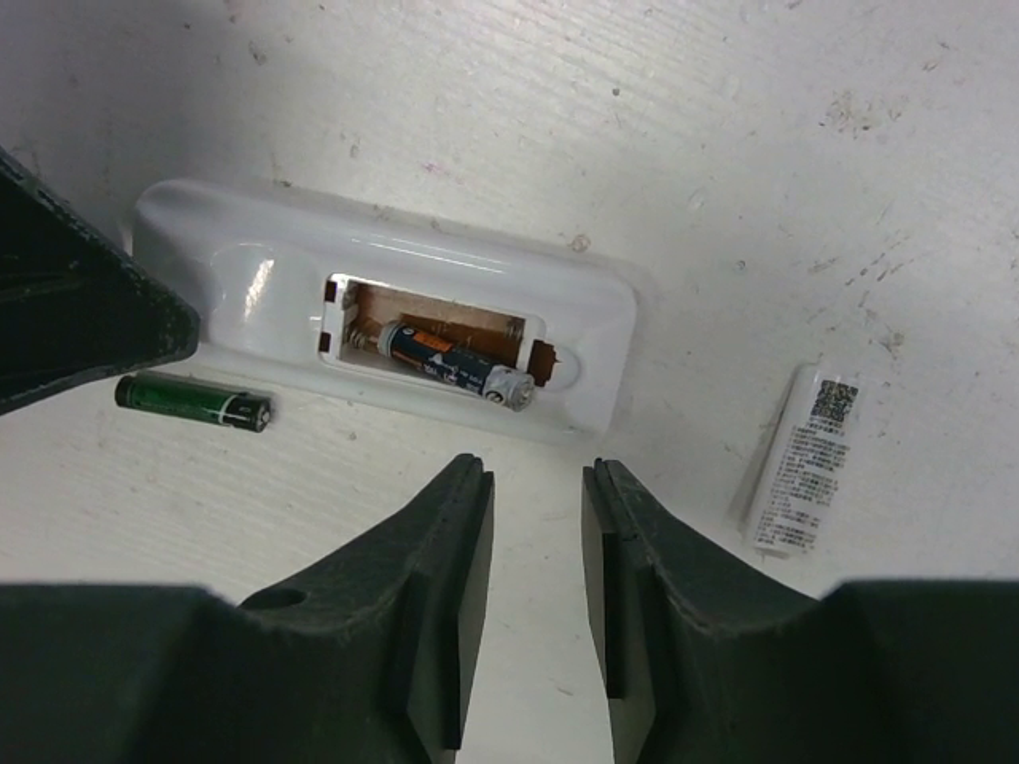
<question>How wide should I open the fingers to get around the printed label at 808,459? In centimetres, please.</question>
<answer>2.1</answer>
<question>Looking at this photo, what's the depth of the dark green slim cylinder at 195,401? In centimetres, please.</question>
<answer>20.0</answer>
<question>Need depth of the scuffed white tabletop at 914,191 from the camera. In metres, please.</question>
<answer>0.178</answer>
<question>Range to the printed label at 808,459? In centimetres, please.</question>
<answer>19.8</answer>
